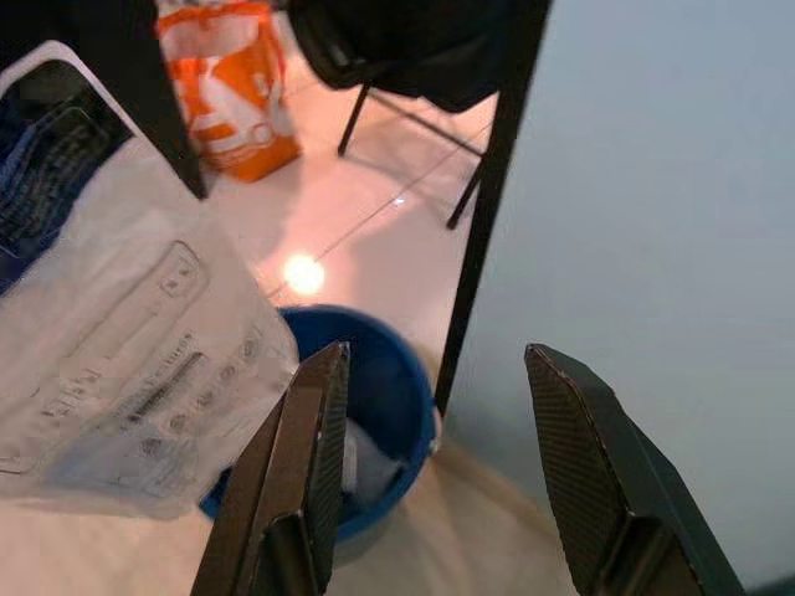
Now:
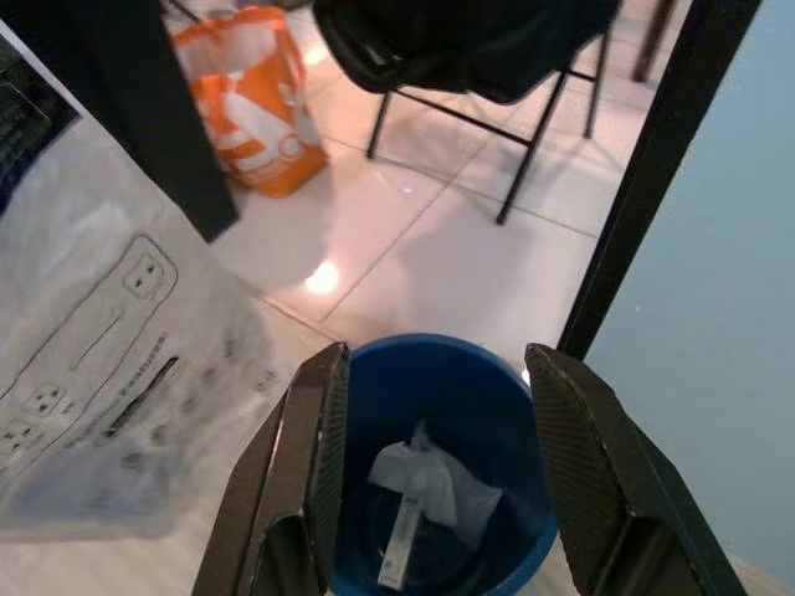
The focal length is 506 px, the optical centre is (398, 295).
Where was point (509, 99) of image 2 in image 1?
[456, 110]
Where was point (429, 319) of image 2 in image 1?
[368, 307]
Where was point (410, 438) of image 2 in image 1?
hidden
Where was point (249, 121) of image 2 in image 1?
[223, 105]
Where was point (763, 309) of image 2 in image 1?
[587, 293]
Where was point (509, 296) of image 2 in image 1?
[447, 294]
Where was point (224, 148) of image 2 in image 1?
[197, 128]
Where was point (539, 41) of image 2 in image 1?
[484, 59]
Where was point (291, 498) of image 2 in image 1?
on the gripper
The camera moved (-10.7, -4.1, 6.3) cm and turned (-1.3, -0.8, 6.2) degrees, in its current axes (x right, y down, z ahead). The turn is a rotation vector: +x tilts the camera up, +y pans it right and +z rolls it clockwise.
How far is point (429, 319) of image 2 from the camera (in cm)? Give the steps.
Match in image 1: (368, 307)
Lens distortion: small
Corrected for the turn = (368, 307) rotated by (1.3, 0.8, -6.2) degrees = (376, 298)
Parallax in x = 376 - 429 = -53 px
Pixels from centre = 376 - 398 = -22 px
Depth = (focal length * move right - pixels from centre * move ahead) / parallax = (506 * (-10.7) - (-22) * 6.3) / (-53) = (-5414.2 - (-138.6)) / (-53) = -5275.6 / (-53) = 99.5 cm
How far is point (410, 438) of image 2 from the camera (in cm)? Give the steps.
Match in image 1: hidden, so can't triangulate
Depth by eye ~ 76.7 cm
